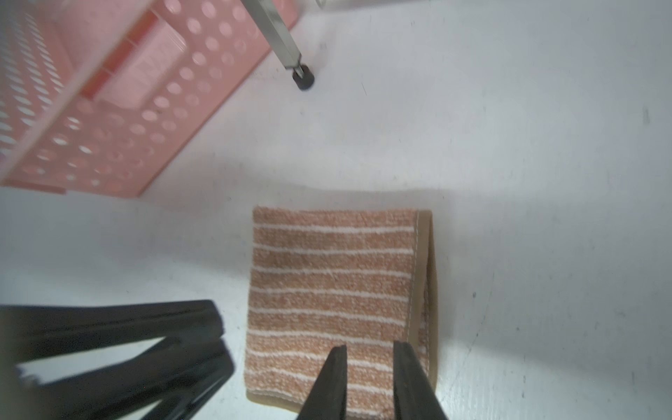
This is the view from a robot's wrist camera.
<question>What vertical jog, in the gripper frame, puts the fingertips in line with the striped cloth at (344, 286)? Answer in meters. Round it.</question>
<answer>0.03 m down.</answer>
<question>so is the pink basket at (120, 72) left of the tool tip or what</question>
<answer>Yep.</answer>
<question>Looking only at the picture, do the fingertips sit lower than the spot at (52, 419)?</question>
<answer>Nope.</answer>
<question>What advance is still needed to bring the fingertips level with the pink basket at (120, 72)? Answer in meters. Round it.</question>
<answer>Approximately 0.12 m.</answer>
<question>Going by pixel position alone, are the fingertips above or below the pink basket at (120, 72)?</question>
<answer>Below.</answer>
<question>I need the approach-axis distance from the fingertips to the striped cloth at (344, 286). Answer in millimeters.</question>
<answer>Approximately 63 mm.</answer>
